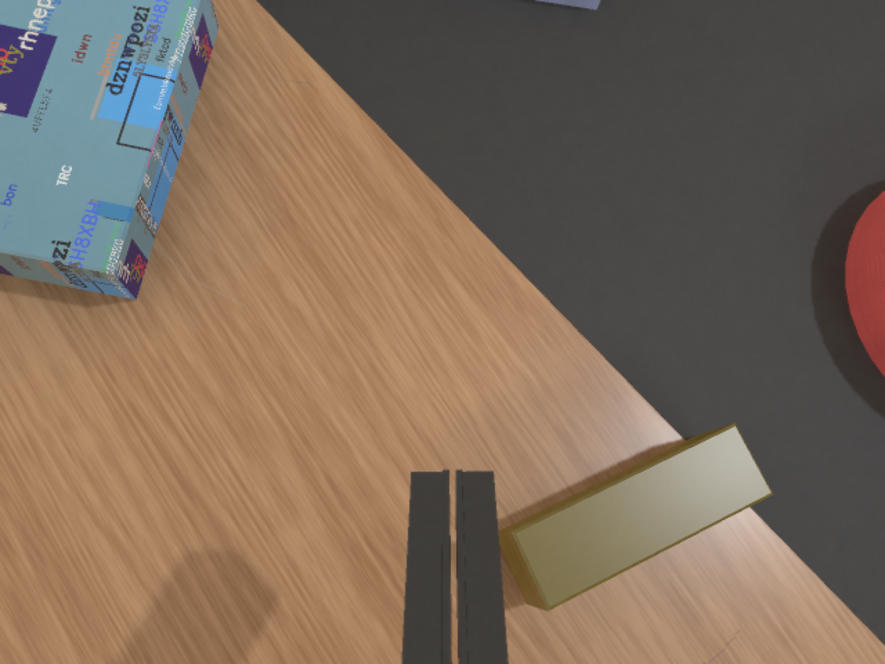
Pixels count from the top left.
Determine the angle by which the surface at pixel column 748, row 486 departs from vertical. Roughly 90°.
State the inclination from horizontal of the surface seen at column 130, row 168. Roughly 0°.
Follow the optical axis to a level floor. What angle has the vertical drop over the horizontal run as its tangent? Roughly 73°.
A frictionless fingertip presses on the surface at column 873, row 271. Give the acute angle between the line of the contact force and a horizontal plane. Roughly 0°.
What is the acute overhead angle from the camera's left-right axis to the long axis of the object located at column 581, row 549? Roughly 25°.
